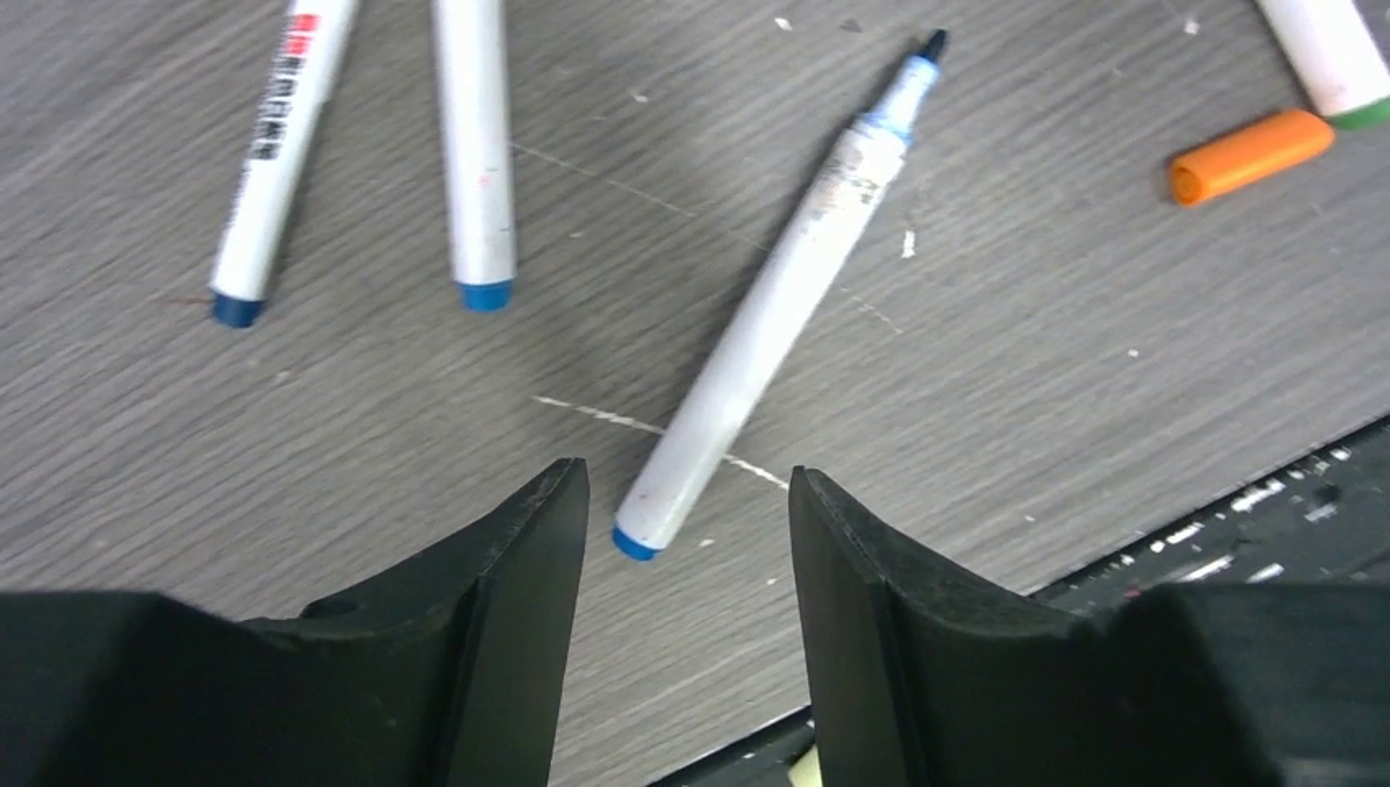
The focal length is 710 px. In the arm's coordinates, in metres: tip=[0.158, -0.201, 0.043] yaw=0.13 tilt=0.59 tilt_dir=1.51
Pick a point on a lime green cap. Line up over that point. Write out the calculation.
Lime green cap: at (1340, 122)
Where the gripper would land: (671, 442)
Error right in the picture ≈ 0.159 m
Error up in the picture ≈ 0.075 m
Picture right, in the arm's axes = (cos(yaw), sin(yaw)) = (cos(0.13), sin(0.13)) = (0.992, 0.130)
Picture up, in the arm's axes = (-sin(yaw), cos(yaw)) = (-0.130, 0.992)
Move = error right × picture right + error up × picture up = 0.159 × (0.992, 0.130) + 0.075 × (-0.130, 0.992) = (0.148, 0.095) m
Goal = tip + move = (0.158, -0.201) + (0.148, 0.095) = (0.306, -0.106) m
Length of the move = √(0.148² + 0.095²) = 0.176 m
Lined up before the move (within 0.02 m)? 0.176 ≥ 0.02, so no
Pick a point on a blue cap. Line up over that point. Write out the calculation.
Blue cap: at (484, 295)
Where the gripper would land: (671, 442)
Error right in the picture ≈ -0.041 m
Error up in the picture ≈ 0.037 m
Picture right, in the arm's axes = (cos(yaw), sin(yaw)) = (cos(0.13), sin(0.13)) = (0.992, 0.130)
Picture up, in the arm's axes = (-sin(yaw), cos(yaw)) = (-0.130, 0.992)
Move = error right × picture right + error up × picture up = -0.041 × (0.992, 0.130) + 0.037 × (-0.130, 0.992) = (-0.045, 0.031) m
Goal = tip + move = (0.158, -0.201) + (-0.045, 0.031) = (0.113, -0.170) m
Length of the move = √((-0.045)² + 0.031²) = 0.055 m
Lined up before the move (within 0.02 m)? 0.055 ≥ 0.02, so no
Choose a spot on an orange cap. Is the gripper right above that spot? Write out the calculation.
Orange cap: at (1276, 143)
Where the gripper would land: (671, 442)
Error right in the picture ≈ 0.140 m
Error up in the picture ≈ 0.069 m
Picture right, in the arm's axes = (cos(yaw), sin(yaw)) = (cos(0.13), sin(0.13)) = (0.992, 0.130)
Picture up, in the arm's axes = (-sin(yaw), cos(yaw)) = (-0.130, 0.992)
Move = error right × picture right + error up × picture up = 0.140 × (0.992, 0.130) + 0.069 × (-0.130, 0.992) = (0.130, 0.087) m
Goal = tip + move = (0.158, -0.201) + (0.130, 0.087) = (0.288, -0.114) m
Length of the move = √(0.130² + 0.087²) = 0.156 m
Lined up (within 0.02 m)? 0.156 ≥ 0.02, so no
